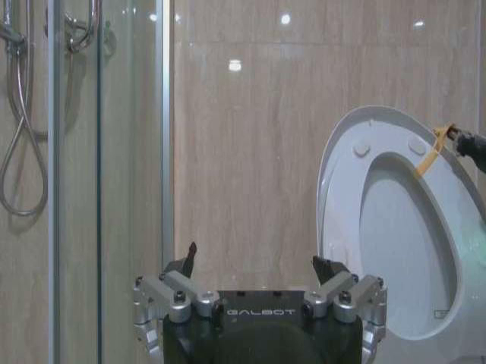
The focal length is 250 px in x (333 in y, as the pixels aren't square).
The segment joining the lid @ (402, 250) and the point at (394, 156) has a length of 16.4 cm.
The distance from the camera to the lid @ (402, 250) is 56.1 cm.
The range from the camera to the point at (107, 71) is 44.5 cm.
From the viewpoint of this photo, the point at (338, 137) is 59.4 cm away.
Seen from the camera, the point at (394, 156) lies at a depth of 57.1 cm.
